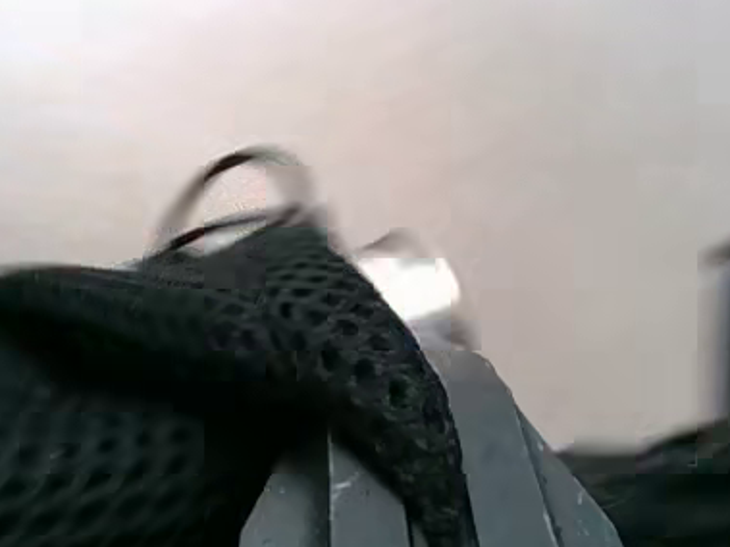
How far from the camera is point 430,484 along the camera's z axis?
6.4 cm

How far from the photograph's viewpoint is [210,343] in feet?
0.25

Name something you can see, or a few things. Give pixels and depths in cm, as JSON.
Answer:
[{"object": "black drawstring pouch", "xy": [41, 472], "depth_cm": 7.1}]

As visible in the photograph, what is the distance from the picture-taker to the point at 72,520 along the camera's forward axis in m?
0.07

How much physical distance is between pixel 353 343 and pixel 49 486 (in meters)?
0.03

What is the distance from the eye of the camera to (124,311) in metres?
0.08

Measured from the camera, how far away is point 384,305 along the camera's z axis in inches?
3.07

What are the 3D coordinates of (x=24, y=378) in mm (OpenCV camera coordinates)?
(-36, 11, 79)

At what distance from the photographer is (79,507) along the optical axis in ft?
0.23

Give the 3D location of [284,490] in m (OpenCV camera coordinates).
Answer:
(-0.007, 0.020, 0.068)

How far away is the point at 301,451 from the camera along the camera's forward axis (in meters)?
0.07

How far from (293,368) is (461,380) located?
0.059ft

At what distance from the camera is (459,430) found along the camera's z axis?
7.1cm
